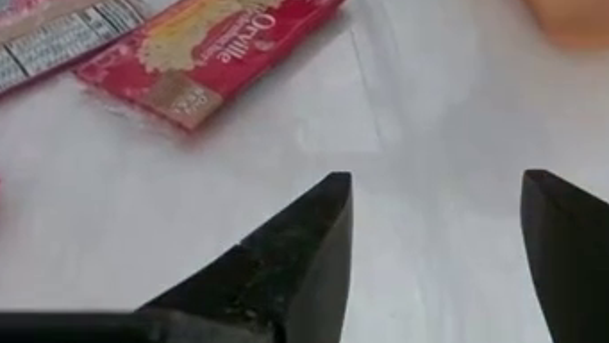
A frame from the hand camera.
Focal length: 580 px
**How far should the end effector advance along its axis to be level with the red popcorn bag at <175, 70>? No need to be exact.**
The red popcorn bag at <175, 70>: 23 cm.

**How far does the red popcorn bag at <175, 70> sit to either side of the jaws? No need to be exact.**
Approximately 13 cm left.

